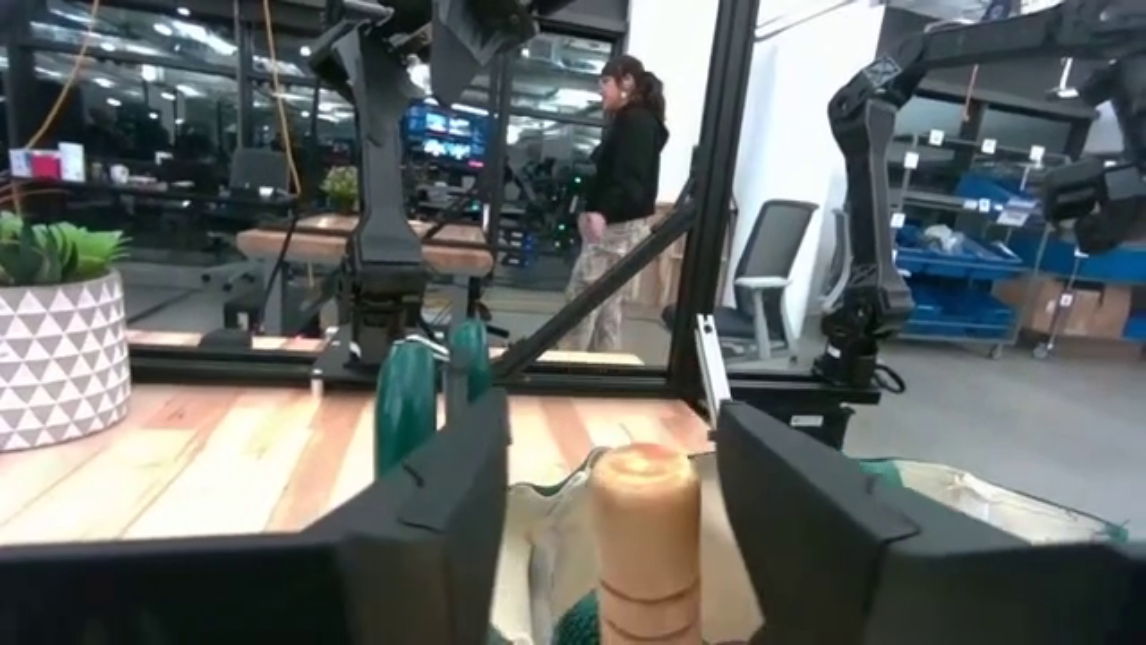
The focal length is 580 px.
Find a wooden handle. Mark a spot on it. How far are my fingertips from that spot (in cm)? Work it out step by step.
Where the fingertips would meet: at (630, 429), depth ≈ 11.0 cm
Wooden handle: at (641, 482), depth ≈ 9.2 cm
Ahead = object depth - fingertip depth = 9.2 - 11.0 = -1.8 cm
Right of the fingertips ≈ 0.0 cm
Down from the fingertips ≈ 0.5 cm
Distance = sqrt(ahead^2 + right^2 + down^2) = sqrt((-1.8)^2 + 0.0^2 + 0.5^2) = 1.9 cm
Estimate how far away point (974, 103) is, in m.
4.60
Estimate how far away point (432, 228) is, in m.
2.07
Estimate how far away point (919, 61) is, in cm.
67.0
